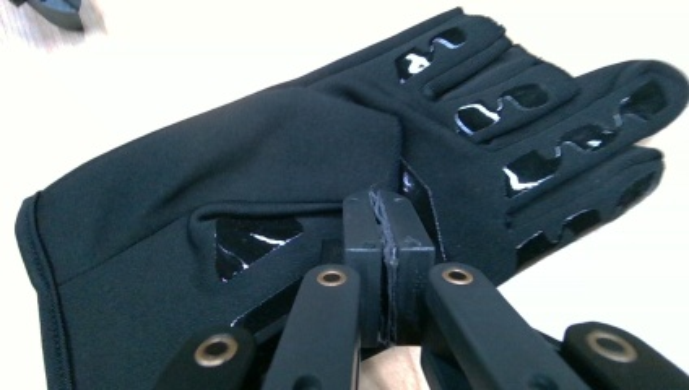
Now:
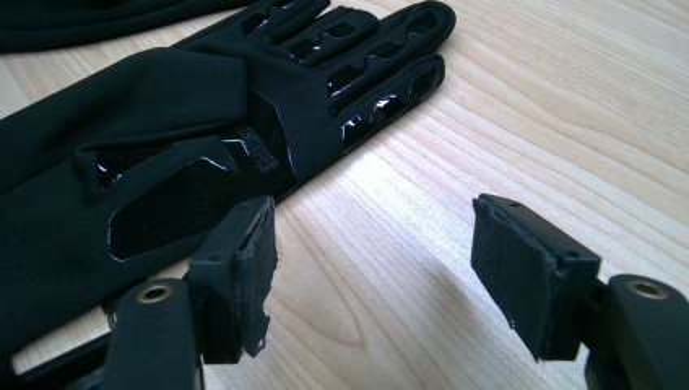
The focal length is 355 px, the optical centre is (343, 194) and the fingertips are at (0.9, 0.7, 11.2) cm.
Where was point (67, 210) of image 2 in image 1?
[181, 294]
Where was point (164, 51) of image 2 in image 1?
[301, 94]
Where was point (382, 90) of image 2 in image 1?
[578, 198]
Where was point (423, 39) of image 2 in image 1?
[645, 128]
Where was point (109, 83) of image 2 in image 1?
[235, 134]
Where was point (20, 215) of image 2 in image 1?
[129, 287]
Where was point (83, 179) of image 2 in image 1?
[199, 256]
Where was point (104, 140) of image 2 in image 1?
[225, 207]
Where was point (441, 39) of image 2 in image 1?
[664, 125]
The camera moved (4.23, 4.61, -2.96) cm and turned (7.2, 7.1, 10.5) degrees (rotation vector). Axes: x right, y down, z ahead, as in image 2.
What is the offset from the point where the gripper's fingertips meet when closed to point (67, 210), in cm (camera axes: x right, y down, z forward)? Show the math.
Match in image 1: (181, 294)
Lens distortion: small
Without the rotation = (181, 294) rotated by (-7.2, -7.1, -10.5) degrees = (143, 389)
Disparity in y = 389 - 210 = 179 px
Pixels from centre = 389 - 194 = 195 px
Depth = (focal length * move down - pixels from centre * move ahead) / disparity = (355 * 4.61 - 195 * (-2.96)) / 179 = (1636.55 - (-577.2)) / 179 = 2213.75 / 179 = 12.4 cm
Right of the camera ~ -9.8 cm
Down from the camera ~ 0.6 cm
Offset = (right, down, depth) - fingertips = (-9.8, 0.6, 12.4) - (0.9, 0.7, 11.2) = (-10.7, -0.1, 1.2) cm
Would closing now pinch that exact spot? no
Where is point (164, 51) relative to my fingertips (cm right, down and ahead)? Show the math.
Match in image 1: (301, 94)
Lens distortion: small
Without the rotation = (301, 94) rotated by (-7.2, -7.1, -10.5) degrees = (244, 152)
Disparity in y = 152 - 51 = 101 px
Pixels from centre = 152 - 194 = -42 px
Depth = (focal length * move down - pixels from centre * move ahead) / disparity = (355 * 4.61 - (-42) * (-2.96)) / 101 = (1636.55 - 124.32) / 101 = 1512.23 / 101 = 15.0 cm
Right of the camera = (x - centre x) * depth / focal length = (164 - 343) * 15.0 / 355 = -7.6 cm
Down from the camera = (y - centre y) * depth / focal length = (51 - 194) * 15.0 / 355 = -6.0 cm
Offset = (right, down, depth) - fingertips = (-7.6, -6.0, 15.0) - (0.9, 0.7, 11.2) = (-8.5, -6.7, 3.8) cm
Would closing now pinch that exact spot? no
